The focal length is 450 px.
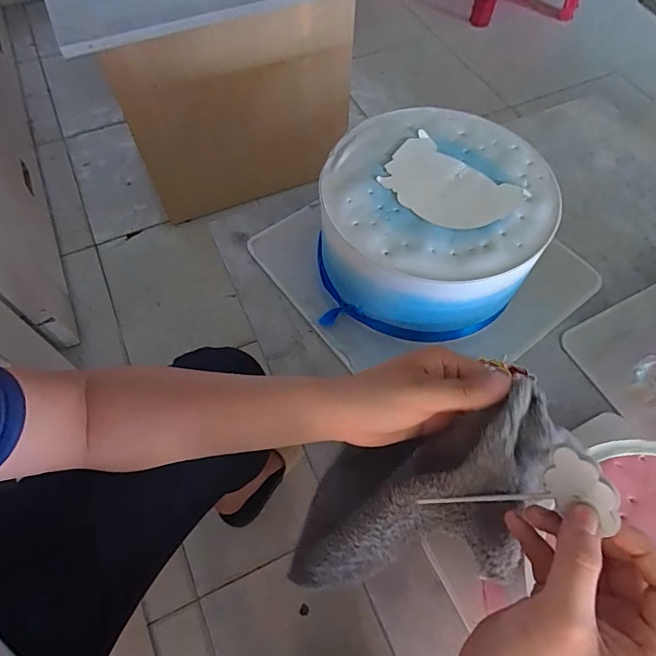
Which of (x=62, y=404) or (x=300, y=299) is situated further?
(x=300, y=299)

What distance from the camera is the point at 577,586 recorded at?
0.629ft

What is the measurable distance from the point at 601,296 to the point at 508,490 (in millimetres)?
301

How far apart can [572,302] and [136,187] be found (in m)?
1.069

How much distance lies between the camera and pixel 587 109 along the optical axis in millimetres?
589

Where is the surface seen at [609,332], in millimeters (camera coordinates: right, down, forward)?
(269, 5, 434)

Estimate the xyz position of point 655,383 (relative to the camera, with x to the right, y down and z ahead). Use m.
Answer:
(0.283, 0.048, 0.392)

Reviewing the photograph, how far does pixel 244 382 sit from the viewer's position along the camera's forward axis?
0.323 metres

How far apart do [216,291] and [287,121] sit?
1.315 feet

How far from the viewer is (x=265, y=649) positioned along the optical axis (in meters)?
0.713

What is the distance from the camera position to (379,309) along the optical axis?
1.312ft

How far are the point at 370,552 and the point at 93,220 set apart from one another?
3.646ft

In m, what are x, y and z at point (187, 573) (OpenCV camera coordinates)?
(-0.234, 0.409, 0.756)

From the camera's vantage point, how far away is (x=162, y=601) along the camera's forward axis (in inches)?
29.06

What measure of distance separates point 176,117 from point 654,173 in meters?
0.828

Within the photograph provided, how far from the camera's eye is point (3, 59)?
118.9cm

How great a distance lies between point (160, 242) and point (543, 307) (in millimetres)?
898

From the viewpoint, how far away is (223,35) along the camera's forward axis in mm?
780

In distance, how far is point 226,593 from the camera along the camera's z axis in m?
0.750

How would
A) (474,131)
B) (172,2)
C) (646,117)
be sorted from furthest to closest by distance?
(646,117) → (172,2) → (474,131)

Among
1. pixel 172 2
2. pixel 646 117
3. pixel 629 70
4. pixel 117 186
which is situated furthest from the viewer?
pixel 629 70

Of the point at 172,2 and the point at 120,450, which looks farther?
the point at 172,2

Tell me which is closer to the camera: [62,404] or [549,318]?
[62,404]
